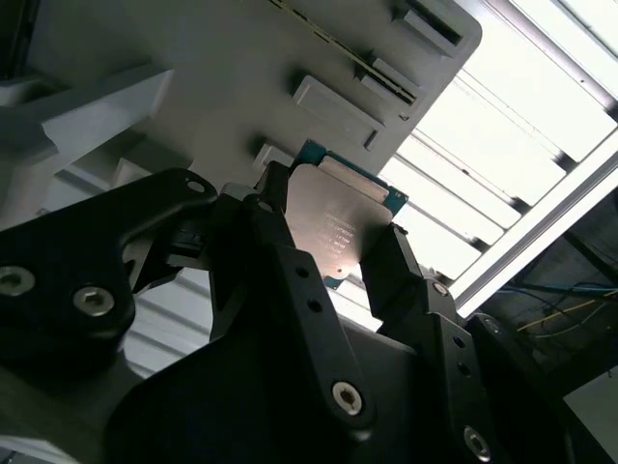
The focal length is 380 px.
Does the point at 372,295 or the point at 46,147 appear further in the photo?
the point at 372,295

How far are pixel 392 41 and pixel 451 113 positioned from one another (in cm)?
6.1

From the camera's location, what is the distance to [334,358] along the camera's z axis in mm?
67

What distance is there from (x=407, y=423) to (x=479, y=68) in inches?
8.83

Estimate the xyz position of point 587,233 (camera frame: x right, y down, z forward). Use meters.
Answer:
(0.899, 0.011, 1.213)

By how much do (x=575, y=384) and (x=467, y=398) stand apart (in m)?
1.399

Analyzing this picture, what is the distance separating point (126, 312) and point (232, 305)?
0.034 m

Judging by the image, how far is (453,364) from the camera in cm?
8.2

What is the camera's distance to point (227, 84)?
0.229m

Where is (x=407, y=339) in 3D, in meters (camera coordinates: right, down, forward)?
(0.027, 0.029, 0.102)

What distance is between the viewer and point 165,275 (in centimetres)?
10.2

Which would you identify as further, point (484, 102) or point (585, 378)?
point (585, 378)

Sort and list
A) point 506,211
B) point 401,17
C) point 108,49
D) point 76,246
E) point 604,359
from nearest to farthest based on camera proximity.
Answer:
point 76,246
point 401,17
point 108,49
point 506,211
point 604,359

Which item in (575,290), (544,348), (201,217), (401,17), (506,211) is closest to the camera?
(201,217)

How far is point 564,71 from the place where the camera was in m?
0.229

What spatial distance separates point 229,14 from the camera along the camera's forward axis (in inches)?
8.28

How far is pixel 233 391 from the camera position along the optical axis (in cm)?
6.4

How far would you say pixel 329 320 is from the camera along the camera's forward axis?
0.076 m

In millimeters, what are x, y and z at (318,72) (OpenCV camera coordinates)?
(6, -93, 225)

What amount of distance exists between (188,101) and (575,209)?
275mm

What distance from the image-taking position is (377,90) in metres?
0.208

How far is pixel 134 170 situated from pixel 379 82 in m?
0.147
